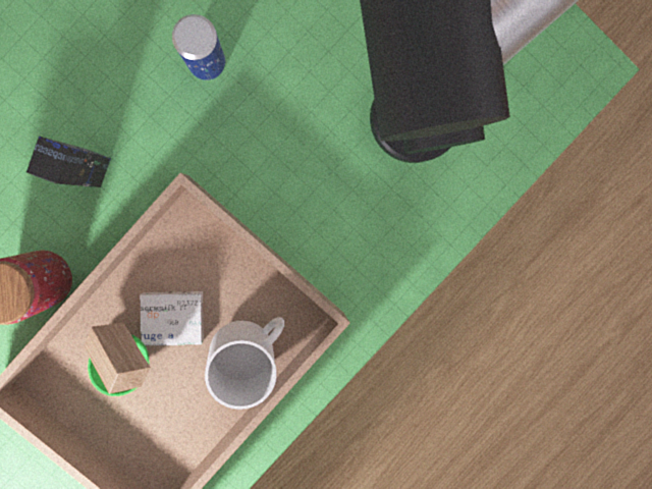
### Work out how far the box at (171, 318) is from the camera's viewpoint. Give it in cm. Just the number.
84.7

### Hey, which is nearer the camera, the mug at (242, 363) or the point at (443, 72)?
point at (443, 72)

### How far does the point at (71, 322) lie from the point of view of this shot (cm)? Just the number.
86.1

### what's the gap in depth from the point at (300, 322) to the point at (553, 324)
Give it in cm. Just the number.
70.7

